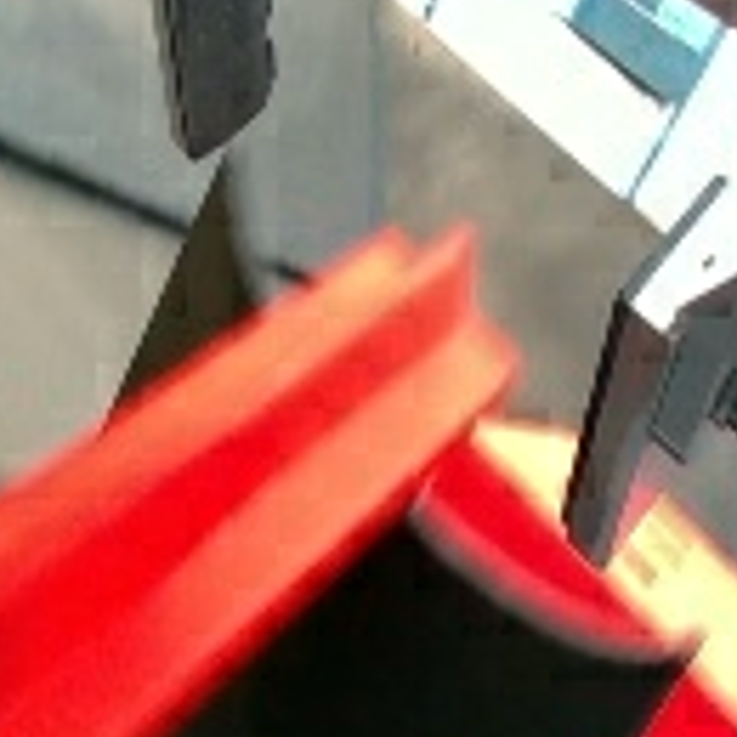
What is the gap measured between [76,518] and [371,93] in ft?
1.89

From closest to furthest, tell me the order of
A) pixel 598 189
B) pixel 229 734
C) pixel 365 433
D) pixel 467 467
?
1. pixel 365 433
2. pixel 229 734
3. pixel 467 467
4. pixel 598 189

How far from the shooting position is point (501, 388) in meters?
0.16

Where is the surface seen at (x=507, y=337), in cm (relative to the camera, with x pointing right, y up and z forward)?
(9.5, 1.5, 60.8)

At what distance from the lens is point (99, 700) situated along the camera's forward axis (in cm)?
10.9

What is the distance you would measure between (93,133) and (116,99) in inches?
0.92

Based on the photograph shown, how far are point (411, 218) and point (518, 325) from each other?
10.4 cm

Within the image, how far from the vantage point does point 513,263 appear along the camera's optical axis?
2.027ft

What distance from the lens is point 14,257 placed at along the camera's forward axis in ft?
0.96

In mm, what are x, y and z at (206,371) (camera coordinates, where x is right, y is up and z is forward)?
(-25, 0, 140)

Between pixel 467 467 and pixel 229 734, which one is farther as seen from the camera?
pixel 467 467

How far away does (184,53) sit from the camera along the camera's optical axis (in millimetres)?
177

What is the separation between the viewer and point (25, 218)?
0.32 m

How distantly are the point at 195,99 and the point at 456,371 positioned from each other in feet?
0.24

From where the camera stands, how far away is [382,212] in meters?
0.65

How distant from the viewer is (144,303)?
1.124 feet

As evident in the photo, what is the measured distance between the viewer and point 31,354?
250 millimetres

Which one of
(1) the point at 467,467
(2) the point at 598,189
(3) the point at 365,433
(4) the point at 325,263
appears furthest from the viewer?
(2) the point at 598,189

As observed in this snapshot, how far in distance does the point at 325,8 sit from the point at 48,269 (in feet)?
1.19

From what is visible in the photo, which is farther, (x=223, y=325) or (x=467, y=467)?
(x=467, y=467)

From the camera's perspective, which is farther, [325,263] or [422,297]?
[325,263]

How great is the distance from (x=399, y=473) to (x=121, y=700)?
0.166ft

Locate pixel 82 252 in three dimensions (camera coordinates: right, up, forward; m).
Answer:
(-0.108, 0.033, 0.335)
